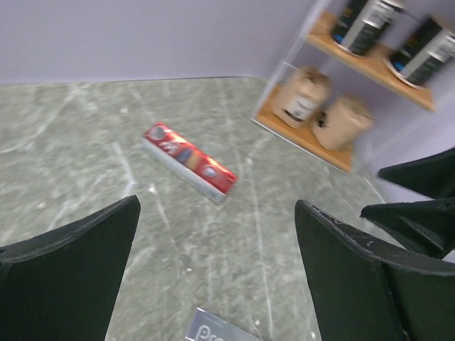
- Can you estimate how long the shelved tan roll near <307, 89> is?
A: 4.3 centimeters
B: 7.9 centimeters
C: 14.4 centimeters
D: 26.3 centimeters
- C
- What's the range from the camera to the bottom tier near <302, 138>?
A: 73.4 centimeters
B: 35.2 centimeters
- A
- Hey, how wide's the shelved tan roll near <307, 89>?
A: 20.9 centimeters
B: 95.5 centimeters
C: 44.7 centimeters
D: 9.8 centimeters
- D
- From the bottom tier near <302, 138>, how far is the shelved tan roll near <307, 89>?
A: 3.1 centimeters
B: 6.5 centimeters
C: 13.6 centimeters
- C
